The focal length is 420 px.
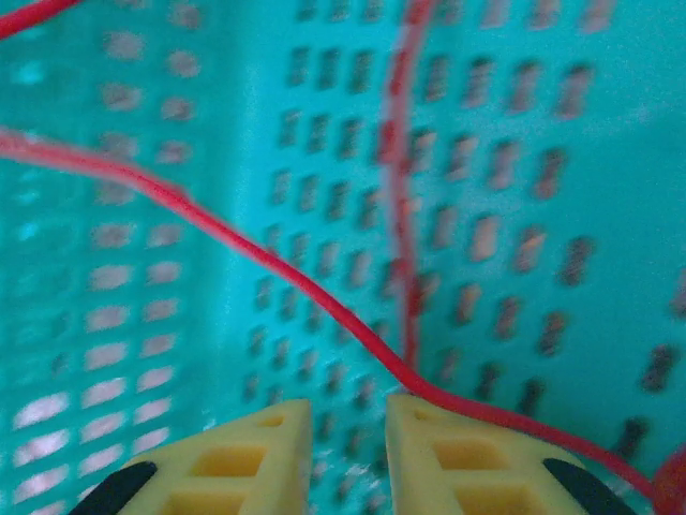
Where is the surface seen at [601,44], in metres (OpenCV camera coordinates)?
(0.044, -0.037, 0.072)

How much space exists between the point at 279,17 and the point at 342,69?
0.074ft

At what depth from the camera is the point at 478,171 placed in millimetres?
84

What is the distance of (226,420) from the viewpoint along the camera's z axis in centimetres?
12.8

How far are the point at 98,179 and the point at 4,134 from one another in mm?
18

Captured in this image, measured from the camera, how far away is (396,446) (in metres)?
0.08

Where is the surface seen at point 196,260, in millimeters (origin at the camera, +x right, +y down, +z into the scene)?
(-40, 1, 114)

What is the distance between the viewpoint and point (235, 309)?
0.393ft

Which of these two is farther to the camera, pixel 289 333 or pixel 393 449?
pixel 289 333

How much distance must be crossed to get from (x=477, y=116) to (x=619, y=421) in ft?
0.21

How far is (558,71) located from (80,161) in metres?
0.10

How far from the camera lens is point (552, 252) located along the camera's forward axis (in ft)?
0.26

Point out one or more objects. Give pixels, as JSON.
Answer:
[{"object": "red cable", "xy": [268, 263]}]

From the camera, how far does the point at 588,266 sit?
0.08 meters

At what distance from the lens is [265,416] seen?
0.265 ft

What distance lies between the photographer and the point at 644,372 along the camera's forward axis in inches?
2.94

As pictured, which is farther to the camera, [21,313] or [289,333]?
[289,333]

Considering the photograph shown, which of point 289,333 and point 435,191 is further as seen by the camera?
point 289,333
